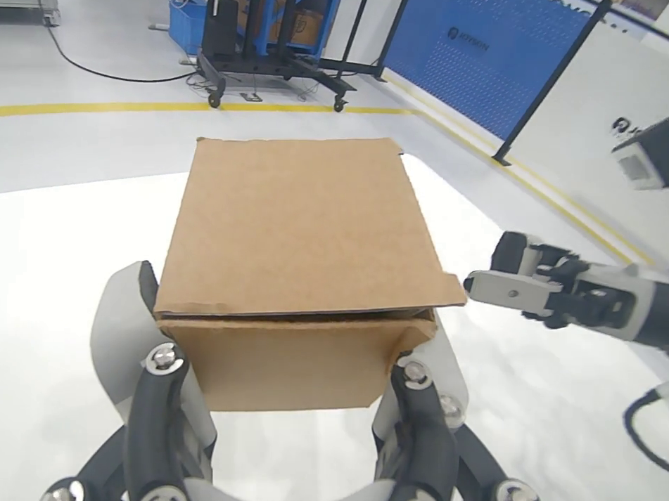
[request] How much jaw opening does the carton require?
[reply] 3.3 in
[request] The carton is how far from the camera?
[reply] 3.9 in
